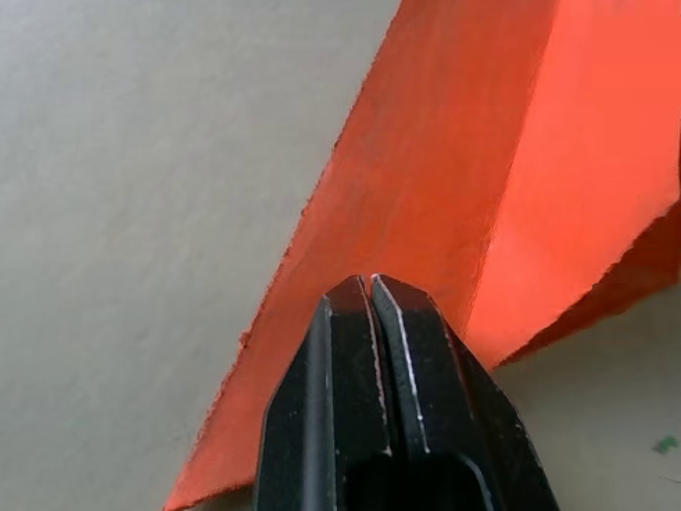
What's the camera depth reading for the surface at column 376, row 157? Answer: 4.8 in
How much further from the lens than the surface at column 549, row 310 is the surface at column 397, row 75? Answer: 1.5 in
Estimate the camera's range to the surface at column 92, row 440. Answer: 3.8 in
How far is the surface at column 92, row 440 away from the surface at column 108, row 374? Answer: 0.5 in
Compute the depth of the surface at column 225, row 189 in camera coordinates. Answer: 4.8 in
Give the depth of the surface at column 108, row 374 relative to the camera. Answer: 4.0 in
The surface at column 43, row 345: more than 6 in from the lens or not? Answer: No
